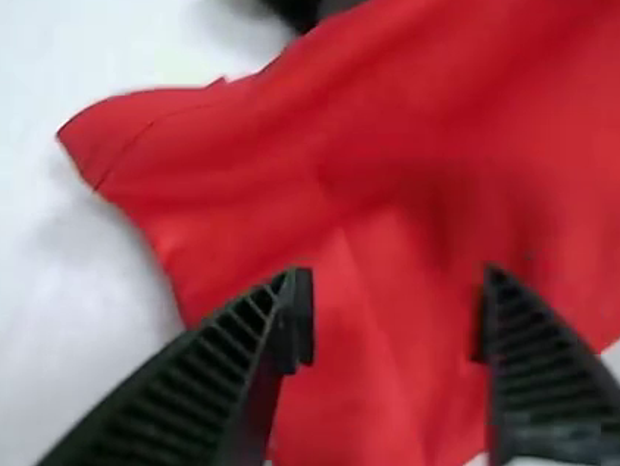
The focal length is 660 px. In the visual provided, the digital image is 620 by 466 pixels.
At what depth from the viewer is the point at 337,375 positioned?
17.5cm

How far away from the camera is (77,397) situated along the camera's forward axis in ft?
0.654

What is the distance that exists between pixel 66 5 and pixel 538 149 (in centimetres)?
21.3

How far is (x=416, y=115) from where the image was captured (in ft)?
0.666

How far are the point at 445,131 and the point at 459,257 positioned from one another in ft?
0.131

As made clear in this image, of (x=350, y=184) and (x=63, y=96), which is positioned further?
(x=63, y=96)

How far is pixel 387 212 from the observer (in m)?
0.199

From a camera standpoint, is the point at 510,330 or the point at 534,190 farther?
the point at 534,190

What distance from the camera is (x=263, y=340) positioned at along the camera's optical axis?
0.109m

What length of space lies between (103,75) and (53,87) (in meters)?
0.020

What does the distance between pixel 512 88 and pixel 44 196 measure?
0.532 feet

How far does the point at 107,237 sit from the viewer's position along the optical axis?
0.740 ft

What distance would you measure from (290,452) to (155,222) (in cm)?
8.5

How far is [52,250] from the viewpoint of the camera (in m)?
0.226

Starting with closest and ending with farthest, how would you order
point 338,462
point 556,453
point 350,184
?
1. point 556,453
2. point 338,462
3. point 350,184

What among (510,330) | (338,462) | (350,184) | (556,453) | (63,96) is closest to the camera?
(556,453)

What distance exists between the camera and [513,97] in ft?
0.636

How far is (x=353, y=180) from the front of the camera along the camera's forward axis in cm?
20.5

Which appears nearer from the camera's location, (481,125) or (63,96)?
(481,125)

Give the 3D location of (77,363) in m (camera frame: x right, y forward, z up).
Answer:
(-0.069, 0.205, -0.039)

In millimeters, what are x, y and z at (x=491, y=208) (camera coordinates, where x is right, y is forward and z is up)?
(51, 184, 7)

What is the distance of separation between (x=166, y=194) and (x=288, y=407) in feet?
0.271

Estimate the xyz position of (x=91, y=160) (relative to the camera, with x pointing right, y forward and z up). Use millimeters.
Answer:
(-74, 228, 25)
